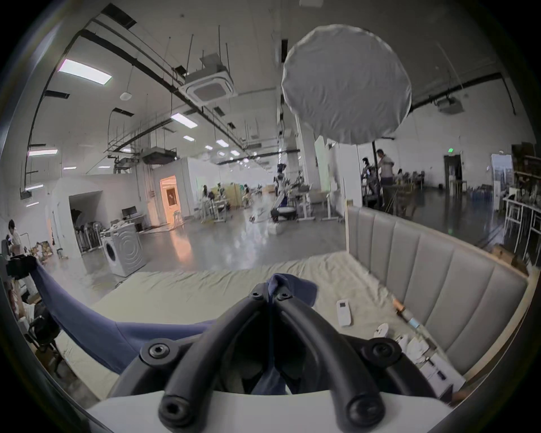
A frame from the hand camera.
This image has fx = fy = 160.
What's the extra depth of the point at x=255, y=175 beyond the point at x=350, y=172?
A. 437 cm
B. 862 cm
C. 311 cm
D. 614 cm
A. 437 cm
Identify the one closer to the camera: the point at x=348, y=246 or the point at x=226, y=95.
A. the point at x=226, y=95
B. the point at x=348, y=246
B. the point at x=348, y=246
Measure the straight-line distance from the point at x=226, y=95 to the point at x=350, y=172.
A. 316 cm
B. 666 cm
C. 459 cm
A. 316 cm
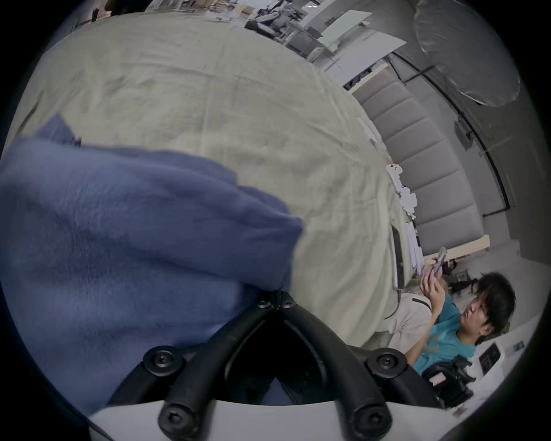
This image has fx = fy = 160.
What's the extra depth of the point at x=323, y=154 beyond the point at x=171, y=181?
A. 15 cm
B. 7 cm
A. 15 cm
Identify the one closer to the camera: the point at x=172, y=301 or the point at x=382, y=118.
A. the point at x=382, y=118
B. the point at x=172, y=301
B. the point at x=172, y=301
Measure the straight-line distance from the point at x=323, y=154 to the point at x=171, y=181.
A. 46 cm
B. 22 cm
B. 22 cm
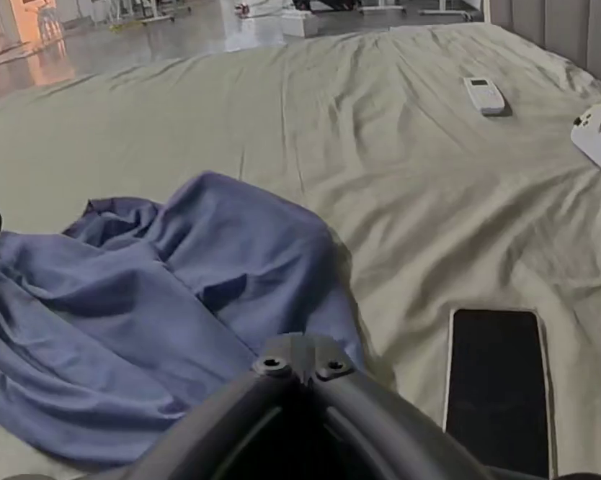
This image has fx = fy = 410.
What's the extra depth of the point at x=112, y=50 beyond the point at x=509, y=138?
A. 186 cm
B. 339 cm
C. 616 cm
D. 1120 cm
B. 339 cm
Identify the one closer to the camera: the point at x=296, y=196 or the point at x=452, y=229.
A. the point at x=296, y=196
B. the point at x=452, y=229
B. the point at x=452, y=229
Measure the straight-line distance from the point at x=296, y=196 to the point at x=537, y=196.
A. 27 cm
B. 53 cm
A. 27 cm
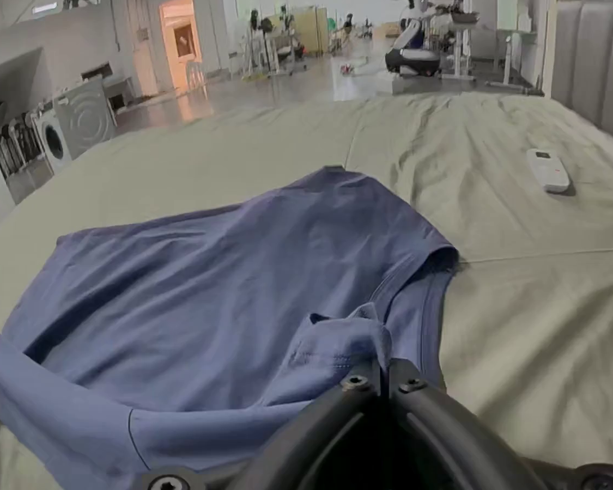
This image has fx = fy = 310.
What's the extra depth of the point at x=234, y=73 beyond the point at x=391, y=274?
A. 282 cm
B. 579 cm
B. 579 cm
Identify the one closer to the camera: the point at x=381, y=162 or the point at x=313, y=292.
A. the point at x=381, y=162
B. the point at x=313, y=292
B. the point at x=313, y=292
Measure the straight-line distance from the point at x=501, y=10 to the point at x=405, y=43.
A. 136 cm
B. 78 cm
A. 136 cm
